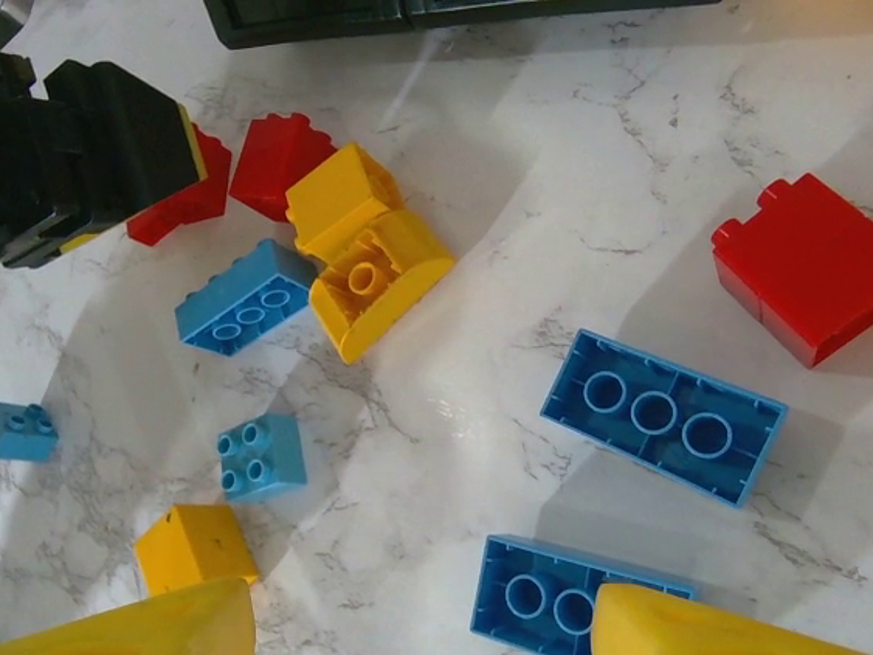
The approach depth from the fingertips to the long blue plastic brick at (684, 422) is about 91 mm.
I need to move sideways to line up with the long blue plastic brick at (684, 422), and the move is 77 mm to the right.
